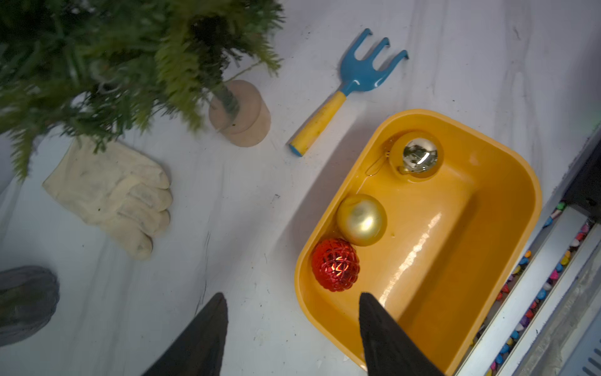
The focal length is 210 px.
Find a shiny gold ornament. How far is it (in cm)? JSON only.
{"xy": [362, 221], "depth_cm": 23.5}
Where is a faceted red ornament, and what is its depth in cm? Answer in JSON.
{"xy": [335, 264], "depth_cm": 23.2}
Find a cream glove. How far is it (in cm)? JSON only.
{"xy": [111, 185], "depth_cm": 35.2}
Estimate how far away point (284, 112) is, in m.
0.330
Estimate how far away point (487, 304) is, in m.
0.188
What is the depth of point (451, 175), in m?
0.273
